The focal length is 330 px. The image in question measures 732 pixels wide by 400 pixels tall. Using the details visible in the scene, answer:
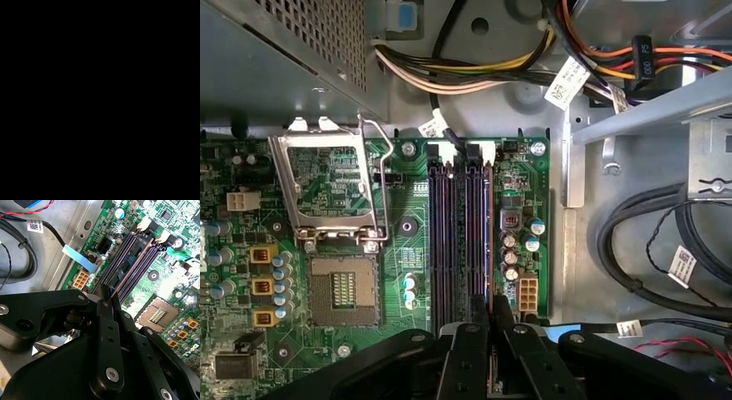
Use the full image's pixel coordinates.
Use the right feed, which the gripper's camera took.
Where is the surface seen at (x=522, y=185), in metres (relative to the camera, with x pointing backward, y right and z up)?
(-0.185, 0.031, 0.010)

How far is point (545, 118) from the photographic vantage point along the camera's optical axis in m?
0.193

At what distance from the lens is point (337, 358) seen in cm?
19.3

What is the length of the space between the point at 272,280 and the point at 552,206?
0.545 feet

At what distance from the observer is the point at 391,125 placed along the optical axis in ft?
0.632

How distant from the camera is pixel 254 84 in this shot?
10.9 centimetres

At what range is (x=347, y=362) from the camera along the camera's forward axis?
89mm

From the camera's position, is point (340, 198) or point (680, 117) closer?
point (680, 117)

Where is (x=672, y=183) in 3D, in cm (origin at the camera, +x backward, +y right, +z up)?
(-19.7, 12.5, 1.2)

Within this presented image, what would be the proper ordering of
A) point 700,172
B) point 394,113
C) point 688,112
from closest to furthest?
point 688,112
point 700,172
point 394,113

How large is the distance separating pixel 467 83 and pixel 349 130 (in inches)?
2.73

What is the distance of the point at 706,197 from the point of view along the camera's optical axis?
142 millimetres

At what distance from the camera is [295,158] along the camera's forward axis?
17.9 cm

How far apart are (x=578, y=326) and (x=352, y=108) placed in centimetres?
16.2

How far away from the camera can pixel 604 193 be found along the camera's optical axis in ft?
0.657

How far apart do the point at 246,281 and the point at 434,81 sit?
0.158 metres

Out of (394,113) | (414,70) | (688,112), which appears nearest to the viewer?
(688,112)

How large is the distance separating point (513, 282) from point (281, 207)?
0.455 feet

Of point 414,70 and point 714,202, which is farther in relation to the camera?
point 414,70

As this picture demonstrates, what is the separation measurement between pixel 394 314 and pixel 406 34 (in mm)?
163

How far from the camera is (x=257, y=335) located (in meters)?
0.191

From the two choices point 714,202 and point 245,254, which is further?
point 245,254

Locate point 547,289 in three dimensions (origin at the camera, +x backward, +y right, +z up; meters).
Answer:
(-0.192, 0.047, -0.050)
